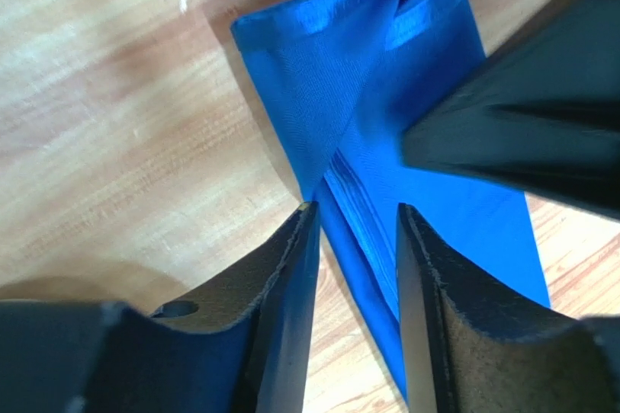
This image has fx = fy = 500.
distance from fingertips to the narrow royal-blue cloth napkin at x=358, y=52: 50 millimetres
